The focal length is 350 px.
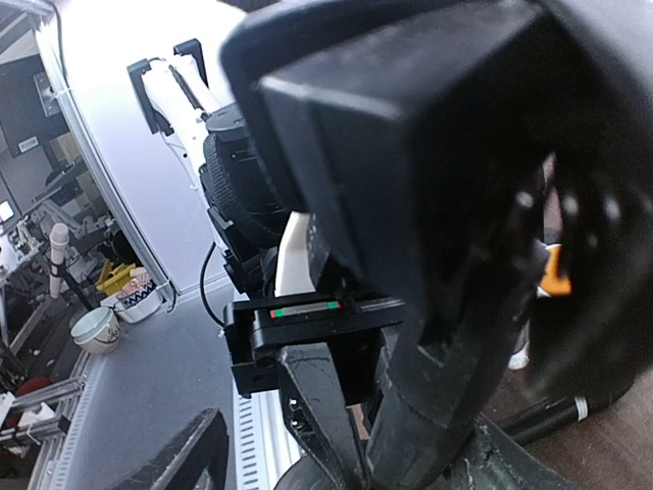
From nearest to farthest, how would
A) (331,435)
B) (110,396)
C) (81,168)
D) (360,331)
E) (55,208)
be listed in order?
(331,435)
(360,331)
(110,396)
(81,168)
(55,208)

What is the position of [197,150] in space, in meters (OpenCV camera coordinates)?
(-0.116, -0.079, 0.276)

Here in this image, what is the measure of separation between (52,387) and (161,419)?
15.00 inches

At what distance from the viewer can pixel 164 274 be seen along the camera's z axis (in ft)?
2.381

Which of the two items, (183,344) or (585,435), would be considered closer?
(585,435)

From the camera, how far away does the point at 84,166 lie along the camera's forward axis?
63.5 cm

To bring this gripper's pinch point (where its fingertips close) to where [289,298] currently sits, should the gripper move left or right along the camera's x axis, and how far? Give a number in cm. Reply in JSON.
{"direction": "left", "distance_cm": 1.9}

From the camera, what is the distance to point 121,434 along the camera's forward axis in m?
0.419

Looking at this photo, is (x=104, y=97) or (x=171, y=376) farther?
(x=104, y=97)

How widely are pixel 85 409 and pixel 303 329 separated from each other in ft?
2.122

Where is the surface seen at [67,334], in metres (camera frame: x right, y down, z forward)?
(-2.529, 0.878, 2.569)

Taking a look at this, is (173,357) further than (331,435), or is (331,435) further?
(173,357)

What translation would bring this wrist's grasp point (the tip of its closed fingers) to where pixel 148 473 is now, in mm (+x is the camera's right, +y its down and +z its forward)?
(-41, -5, -36)

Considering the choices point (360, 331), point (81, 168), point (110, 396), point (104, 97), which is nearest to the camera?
point (360, 331)

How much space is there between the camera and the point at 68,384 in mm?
541

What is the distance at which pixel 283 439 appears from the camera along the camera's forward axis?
35.7cm

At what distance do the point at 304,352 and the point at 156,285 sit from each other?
0.720m

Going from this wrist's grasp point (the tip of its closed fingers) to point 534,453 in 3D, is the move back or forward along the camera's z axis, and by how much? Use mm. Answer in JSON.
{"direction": "forward", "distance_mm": 151}

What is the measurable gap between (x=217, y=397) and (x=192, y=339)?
0.575ft

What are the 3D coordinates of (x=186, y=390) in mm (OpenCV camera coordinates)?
(-226, 230, 473)

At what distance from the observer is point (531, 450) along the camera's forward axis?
0.812 feet

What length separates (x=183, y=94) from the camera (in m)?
0.297

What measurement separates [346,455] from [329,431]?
11 millimetres

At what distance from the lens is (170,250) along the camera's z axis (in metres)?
0.711

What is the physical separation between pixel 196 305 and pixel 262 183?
0.594 m

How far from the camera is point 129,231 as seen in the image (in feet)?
2.167

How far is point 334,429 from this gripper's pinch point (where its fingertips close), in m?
0.019
